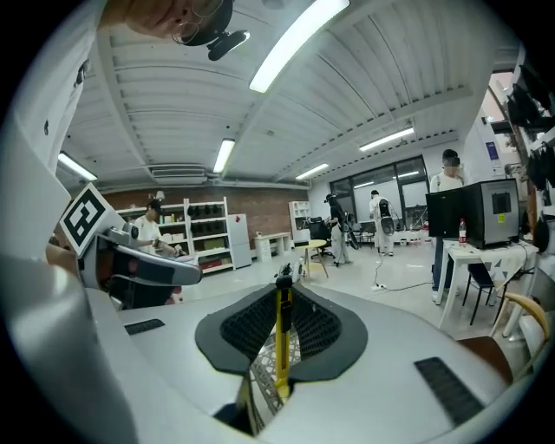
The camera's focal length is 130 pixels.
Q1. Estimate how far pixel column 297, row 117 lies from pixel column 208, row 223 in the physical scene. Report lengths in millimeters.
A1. roughly 3041 millimeters

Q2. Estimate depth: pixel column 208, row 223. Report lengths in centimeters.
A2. Its depth is about 302.8 centimeters.

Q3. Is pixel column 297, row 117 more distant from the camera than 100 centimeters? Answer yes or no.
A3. yes

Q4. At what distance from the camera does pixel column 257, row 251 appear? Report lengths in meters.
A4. Estimated at 4.064 meters.

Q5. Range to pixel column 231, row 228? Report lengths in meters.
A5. It's about 3.393 meters away.

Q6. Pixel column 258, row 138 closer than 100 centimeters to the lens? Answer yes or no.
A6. no

